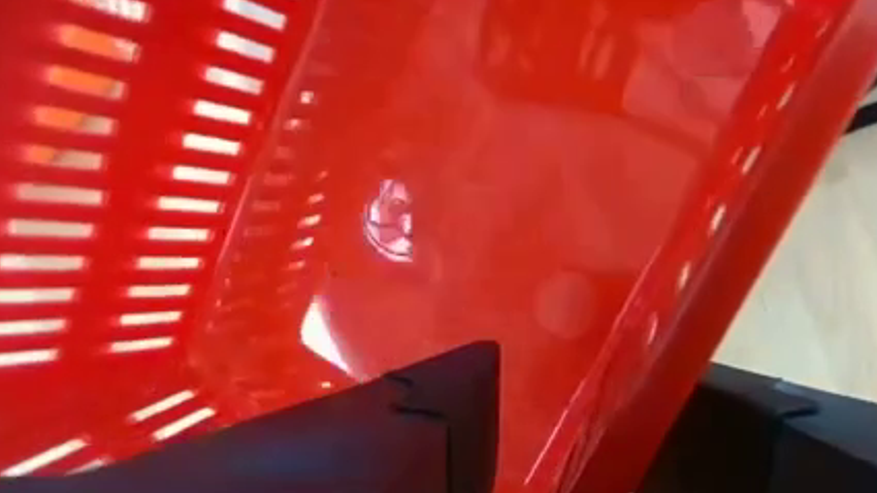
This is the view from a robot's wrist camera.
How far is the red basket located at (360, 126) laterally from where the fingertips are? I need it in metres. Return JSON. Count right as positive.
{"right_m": -0.06}

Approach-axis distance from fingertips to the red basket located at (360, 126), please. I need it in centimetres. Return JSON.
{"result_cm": 12}

